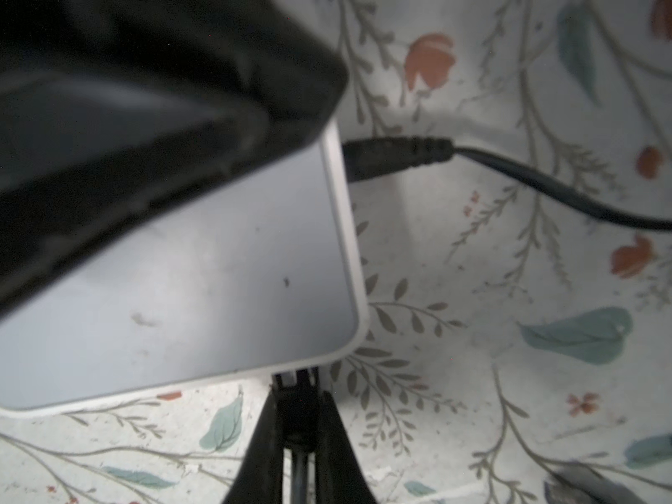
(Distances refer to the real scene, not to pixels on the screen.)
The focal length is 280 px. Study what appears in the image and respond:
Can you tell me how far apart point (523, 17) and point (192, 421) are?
146 millimetres

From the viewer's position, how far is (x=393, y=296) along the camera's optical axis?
0.291ft

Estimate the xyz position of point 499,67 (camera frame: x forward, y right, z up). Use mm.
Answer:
(71, 38, 41)

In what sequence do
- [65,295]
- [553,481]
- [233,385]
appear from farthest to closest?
1. [553,481]
2. [233,385]
3. [65,295]

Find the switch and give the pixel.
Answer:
(182, 279)

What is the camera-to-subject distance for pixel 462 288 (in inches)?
3.54

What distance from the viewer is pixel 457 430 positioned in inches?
4.28

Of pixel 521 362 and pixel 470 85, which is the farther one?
pixel 521 362

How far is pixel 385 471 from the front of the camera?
11.3cm

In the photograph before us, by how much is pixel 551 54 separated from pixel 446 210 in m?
0.04

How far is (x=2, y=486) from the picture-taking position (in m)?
0.10

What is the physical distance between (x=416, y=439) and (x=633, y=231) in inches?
3.48

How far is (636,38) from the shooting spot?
0.237 feet

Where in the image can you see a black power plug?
(392, 154)

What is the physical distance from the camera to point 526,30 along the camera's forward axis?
6.9 centimetres

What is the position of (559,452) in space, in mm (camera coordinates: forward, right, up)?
(115, 80, -68)

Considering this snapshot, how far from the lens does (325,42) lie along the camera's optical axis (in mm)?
64

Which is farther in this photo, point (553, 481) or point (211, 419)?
point (553, 481)

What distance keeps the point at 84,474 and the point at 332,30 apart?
0.17 meters
